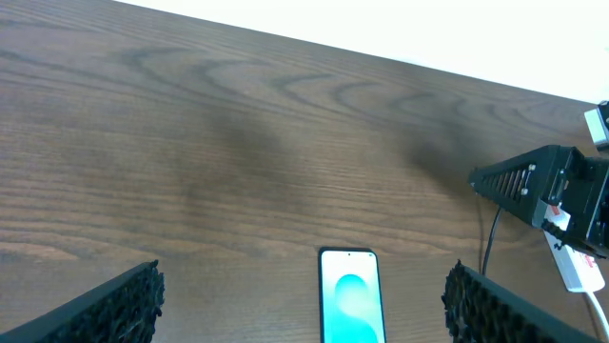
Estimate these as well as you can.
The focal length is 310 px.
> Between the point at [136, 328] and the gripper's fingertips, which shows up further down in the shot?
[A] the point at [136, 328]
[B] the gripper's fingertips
A
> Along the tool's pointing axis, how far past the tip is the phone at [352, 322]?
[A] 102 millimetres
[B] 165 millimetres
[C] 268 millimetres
B
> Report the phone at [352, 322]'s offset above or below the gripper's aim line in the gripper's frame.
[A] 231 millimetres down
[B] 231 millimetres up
A
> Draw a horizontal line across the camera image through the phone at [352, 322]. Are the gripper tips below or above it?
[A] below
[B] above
B
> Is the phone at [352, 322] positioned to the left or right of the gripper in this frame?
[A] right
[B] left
A
